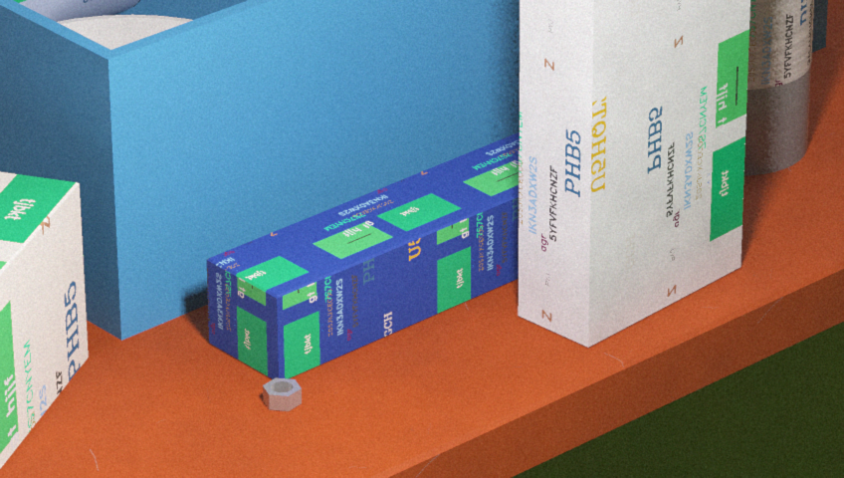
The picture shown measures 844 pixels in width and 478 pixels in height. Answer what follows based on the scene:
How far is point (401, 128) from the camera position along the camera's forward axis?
1576 mm

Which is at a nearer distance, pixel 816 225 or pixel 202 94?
pixel 202 94

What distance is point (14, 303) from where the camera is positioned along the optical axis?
141.5cm

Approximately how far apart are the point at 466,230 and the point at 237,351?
10.3cm

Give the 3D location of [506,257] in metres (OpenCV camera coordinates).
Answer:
(0.033, 0.007, 1.542)

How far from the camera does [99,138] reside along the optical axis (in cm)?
147.7

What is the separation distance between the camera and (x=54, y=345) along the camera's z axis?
57.47 inches

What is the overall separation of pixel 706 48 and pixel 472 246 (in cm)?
12.2

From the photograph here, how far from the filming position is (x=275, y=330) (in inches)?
57.84

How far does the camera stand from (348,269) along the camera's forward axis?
58.38 inches

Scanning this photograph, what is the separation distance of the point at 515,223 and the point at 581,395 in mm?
91

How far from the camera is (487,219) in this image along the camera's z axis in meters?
1.527

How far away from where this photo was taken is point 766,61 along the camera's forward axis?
5.280ft

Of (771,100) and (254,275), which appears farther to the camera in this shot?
(771,100)

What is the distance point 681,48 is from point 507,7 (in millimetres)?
130

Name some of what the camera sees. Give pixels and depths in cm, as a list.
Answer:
- box (369, 265): 149.0 cm

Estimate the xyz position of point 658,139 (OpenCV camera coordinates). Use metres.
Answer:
(0.091, -0.038, 1.491)

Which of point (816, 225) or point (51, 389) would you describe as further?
point (816, 225)
